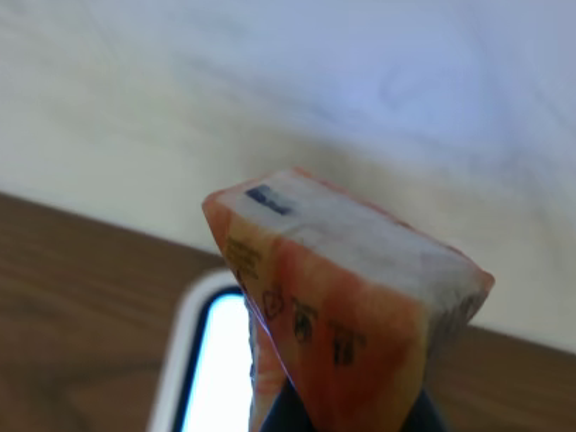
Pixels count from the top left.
Now find how far the spot at pixel (95,156) is from the spot at pixel (511,172). Use centimeters. Number only. -> 21.3
Camera-to-spot at pixel (64,120) range? Use centimeters. Number only. -> 24.1
Which of the spot at pixel (511,172) and the spot at pixel (4,297) is at the greater distance from the camera? -> spot at pixel (4,297)
